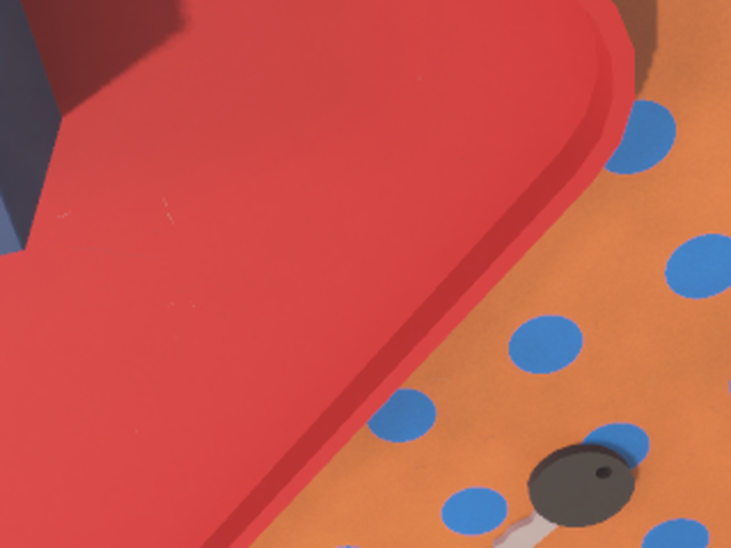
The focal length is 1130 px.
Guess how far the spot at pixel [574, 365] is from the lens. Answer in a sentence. Judging by eye, the spot at pixel [574, 365] is 27.5 centimetres from the camera.
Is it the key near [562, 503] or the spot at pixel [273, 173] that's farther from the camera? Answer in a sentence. Out of the key near [562, 503] and the spot at pixel [273, 173], the one further from the camera is the key near [562, 503].
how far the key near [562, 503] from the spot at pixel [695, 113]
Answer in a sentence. From the key near [562, 503] to the spot at pixel [695, 113] it is 10.4 centimetres.
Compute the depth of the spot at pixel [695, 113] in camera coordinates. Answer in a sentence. The depth of the spot at pixel [695, 113] is 24.3 centimetres.
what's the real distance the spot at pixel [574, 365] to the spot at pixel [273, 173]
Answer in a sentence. In the real scene, the spot at pixel [574, 365] and the spot at pixel [273, 173] are separated by 8.7 centimetres, point to point.
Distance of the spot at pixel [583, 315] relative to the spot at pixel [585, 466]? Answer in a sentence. Measured point to point, the spot at pixel [585, 466] and the spot at pixel [583, 315] are 4.3 centimetres apart.
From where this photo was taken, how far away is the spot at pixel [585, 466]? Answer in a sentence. The distance between the camera and the spot at pixel [585, 466] comes out to 28.7 centimetres.
